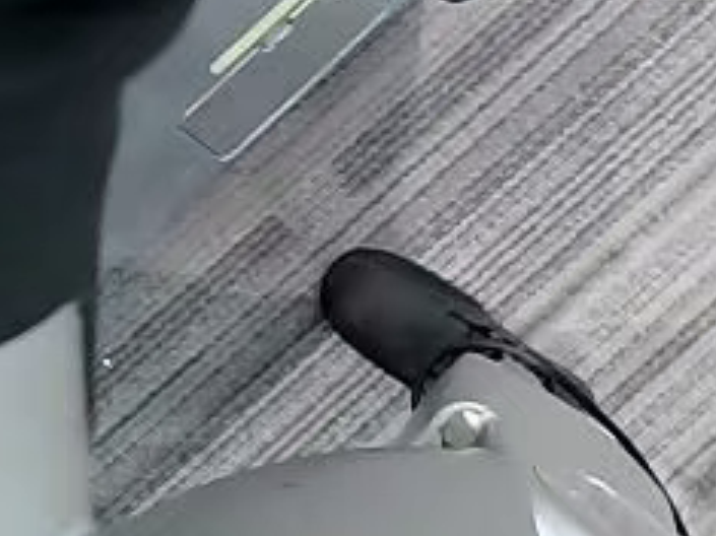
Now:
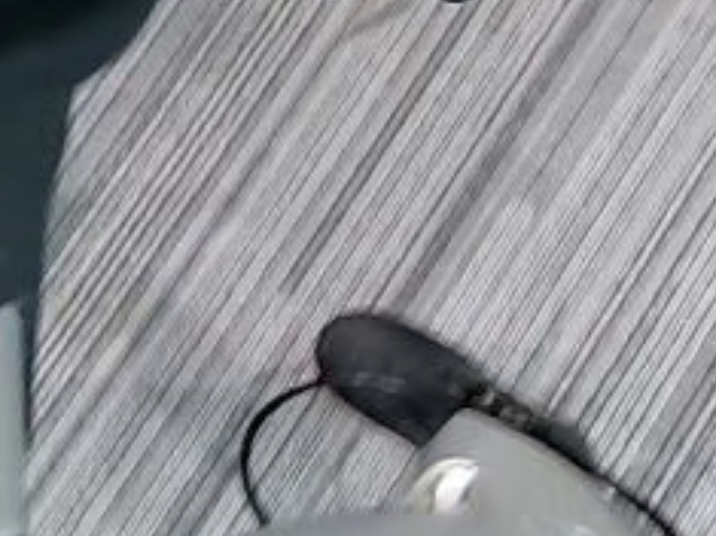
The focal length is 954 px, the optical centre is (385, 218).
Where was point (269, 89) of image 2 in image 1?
[656, 192]
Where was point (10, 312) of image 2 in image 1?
on the gripper
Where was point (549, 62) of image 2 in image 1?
out of view
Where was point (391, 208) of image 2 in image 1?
out of view
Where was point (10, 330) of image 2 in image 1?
on the gripper
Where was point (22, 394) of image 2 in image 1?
on the gripper
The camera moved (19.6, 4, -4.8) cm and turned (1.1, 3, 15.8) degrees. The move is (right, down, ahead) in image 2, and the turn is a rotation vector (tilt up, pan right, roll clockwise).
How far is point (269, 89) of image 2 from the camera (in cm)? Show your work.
In image 1: (656, 192)
Lens distortion: small
Without the rotation = (656, 192) rotated by (-1.1, -3, -15.8) degrees = (589, 145)
Disparity in x = 589 - 269 = 320 px
Pixels from centre = 589 - 385 = 204 px
Depth = (focal length * move right - pixels from centre * move ahead) / disparity = (954 * 19.6 - 204 * (-4.8)) / 320 = (18698.4 - (-979.2)) / 320 = 19677.6 / 320 = 61.5 cm
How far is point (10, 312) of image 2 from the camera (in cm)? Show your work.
In image 1: it moves with the camera, so can't triangulate
Depth by eye: about 6.8 cm
